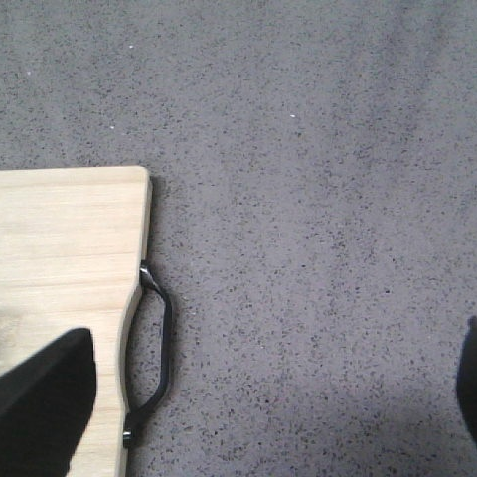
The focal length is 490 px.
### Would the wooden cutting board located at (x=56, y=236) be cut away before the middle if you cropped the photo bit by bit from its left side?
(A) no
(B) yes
B

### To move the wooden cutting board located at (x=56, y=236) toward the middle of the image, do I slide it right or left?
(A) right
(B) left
A

